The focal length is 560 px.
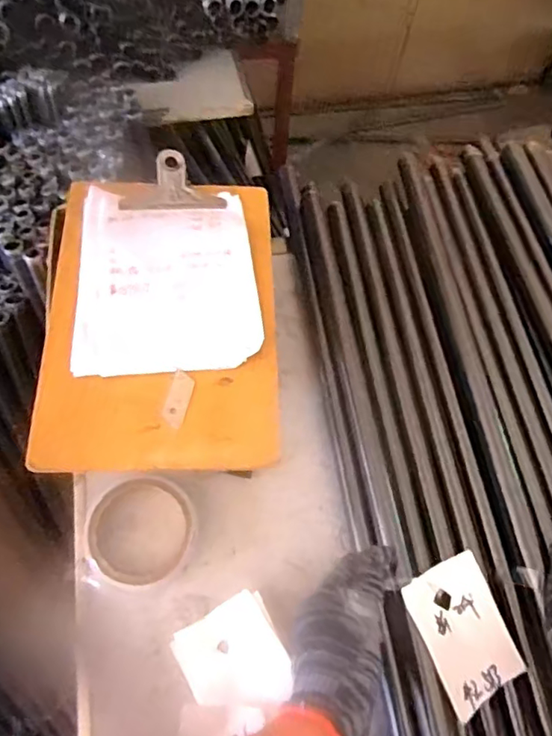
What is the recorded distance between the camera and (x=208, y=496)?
0.53 metres

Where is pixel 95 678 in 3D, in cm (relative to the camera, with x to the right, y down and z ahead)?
(-14.3, 24.7, 44.9)

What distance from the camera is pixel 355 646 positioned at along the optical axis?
38.0 centimetres

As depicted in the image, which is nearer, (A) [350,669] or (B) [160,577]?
(A) [350,669]

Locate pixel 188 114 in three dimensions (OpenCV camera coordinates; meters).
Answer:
(-0.123, -0.356, 0.780)

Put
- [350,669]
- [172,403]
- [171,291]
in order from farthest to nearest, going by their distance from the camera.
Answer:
1. [171,291]
2. [172,403]
3. [350,669]

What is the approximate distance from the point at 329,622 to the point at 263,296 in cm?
26.4

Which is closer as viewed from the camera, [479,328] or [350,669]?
[350,669]

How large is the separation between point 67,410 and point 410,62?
182.6cm

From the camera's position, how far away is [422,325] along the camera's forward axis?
62.1cm

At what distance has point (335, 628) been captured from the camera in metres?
0.39

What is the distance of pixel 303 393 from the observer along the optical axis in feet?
1.96

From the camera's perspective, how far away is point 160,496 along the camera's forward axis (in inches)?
20.63

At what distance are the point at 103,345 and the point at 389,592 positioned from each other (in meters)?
0.30

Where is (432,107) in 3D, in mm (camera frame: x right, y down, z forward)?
(534, -889, 1904)

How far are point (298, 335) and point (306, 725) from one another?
37.3cm

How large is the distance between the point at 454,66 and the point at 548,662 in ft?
6.10

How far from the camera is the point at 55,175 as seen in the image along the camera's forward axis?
26.27 inches

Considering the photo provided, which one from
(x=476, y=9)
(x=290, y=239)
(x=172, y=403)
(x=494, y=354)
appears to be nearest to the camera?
(x=172, y=403)

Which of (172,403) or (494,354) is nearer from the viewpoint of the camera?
(172,403)

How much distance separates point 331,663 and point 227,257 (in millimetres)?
334

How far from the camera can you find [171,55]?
769mm

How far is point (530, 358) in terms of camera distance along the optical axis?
601mm
